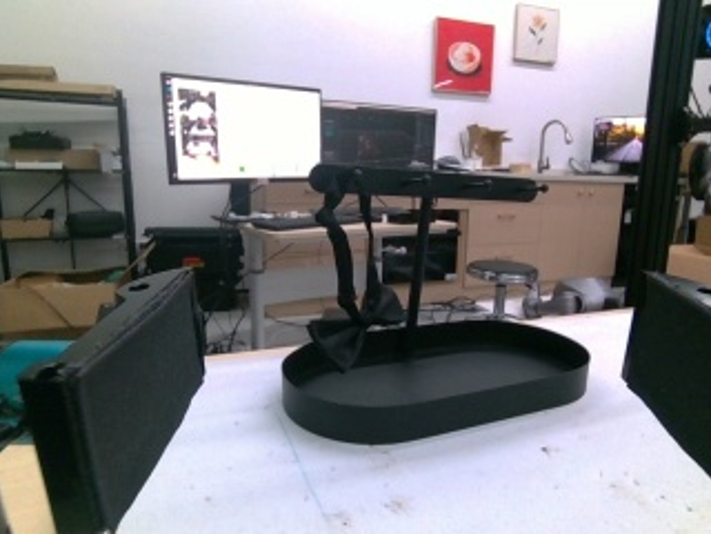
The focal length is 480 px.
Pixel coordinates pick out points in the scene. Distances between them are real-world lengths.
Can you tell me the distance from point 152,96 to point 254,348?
1.738m

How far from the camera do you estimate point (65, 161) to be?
2594 mm

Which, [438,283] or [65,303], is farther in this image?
[438,283]

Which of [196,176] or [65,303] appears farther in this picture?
[65,303]

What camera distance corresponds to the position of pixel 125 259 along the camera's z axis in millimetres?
2855

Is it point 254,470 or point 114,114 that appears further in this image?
point 114,114

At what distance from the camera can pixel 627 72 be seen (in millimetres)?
3802

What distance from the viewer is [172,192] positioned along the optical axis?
295.5 centimetres

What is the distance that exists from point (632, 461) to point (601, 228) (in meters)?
3.509

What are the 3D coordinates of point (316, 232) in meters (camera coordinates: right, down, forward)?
(-0.124, -0.110, 1.553)

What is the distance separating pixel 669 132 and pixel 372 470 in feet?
4.933

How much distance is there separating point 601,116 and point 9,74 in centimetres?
392.4

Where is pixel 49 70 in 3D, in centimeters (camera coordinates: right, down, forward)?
(-154.8, -99.8, 245.7)

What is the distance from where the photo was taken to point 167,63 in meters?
2.810

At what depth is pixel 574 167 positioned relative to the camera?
3675 mm

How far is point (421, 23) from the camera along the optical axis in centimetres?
324.0

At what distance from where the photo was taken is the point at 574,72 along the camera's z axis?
365.9 cm

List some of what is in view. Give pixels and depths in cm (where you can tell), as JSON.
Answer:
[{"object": "horizontal bar", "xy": [427, 181], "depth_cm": 44.7}, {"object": "black bow tie", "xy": [352, 319]}]
